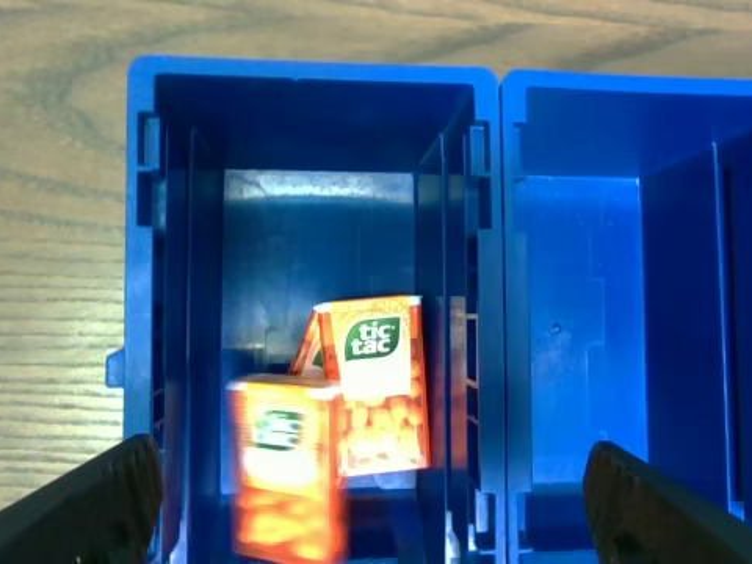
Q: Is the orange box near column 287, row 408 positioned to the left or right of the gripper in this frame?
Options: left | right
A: left
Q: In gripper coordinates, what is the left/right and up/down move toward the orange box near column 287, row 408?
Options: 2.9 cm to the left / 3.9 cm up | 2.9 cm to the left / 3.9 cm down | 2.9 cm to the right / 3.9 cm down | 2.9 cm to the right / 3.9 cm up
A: 2.9 cm to the left / 3.9 cm down
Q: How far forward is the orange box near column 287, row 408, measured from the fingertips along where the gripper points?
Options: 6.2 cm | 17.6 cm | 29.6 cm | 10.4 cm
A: 6.2 cm
